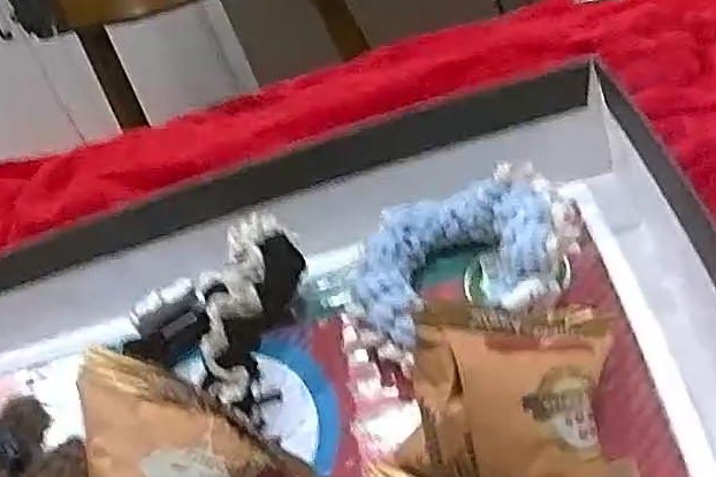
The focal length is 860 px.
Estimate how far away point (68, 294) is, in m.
0.291
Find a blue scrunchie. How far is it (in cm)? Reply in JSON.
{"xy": [509, 213], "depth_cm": 21.2}
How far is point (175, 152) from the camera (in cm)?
36.5
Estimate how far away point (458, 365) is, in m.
0.160
